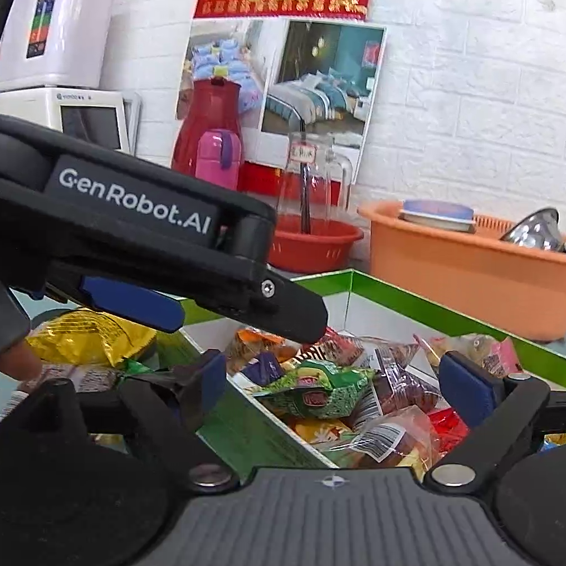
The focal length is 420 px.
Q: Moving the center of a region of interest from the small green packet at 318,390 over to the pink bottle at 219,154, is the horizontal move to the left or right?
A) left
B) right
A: A
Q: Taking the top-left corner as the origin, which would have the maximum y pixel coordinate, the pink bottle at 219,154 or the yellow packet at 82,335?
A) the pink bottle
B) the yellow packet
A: B
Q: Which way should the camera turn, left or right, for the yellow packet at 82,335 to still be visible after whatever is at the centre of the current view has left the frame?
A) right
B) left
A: B
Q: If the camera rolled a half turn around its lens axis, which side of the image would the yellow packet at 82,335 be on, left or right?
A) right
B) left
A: A
